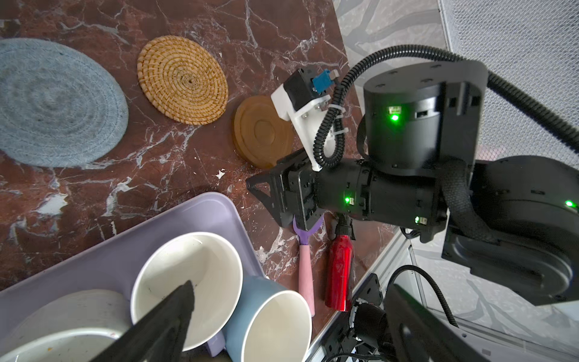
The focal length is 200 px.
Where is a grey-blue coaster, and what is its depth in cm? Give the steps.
Location: (53, 103)
Edges: (64, 45), (64, 167)
Apparent size = 167 - 45 = 122 px
Actual size ≈ 10.9 cm
Depth = focal length × actual size / apparent size = 200 × 10.9 / 122 = 17.9 cm
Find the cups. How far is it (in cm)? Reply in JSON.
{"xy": [277, 326], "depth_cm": 23.6}
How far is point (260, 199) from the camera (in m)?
0.26
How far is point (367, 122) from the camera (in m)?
0.15
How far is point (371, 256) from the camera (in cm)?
49.2
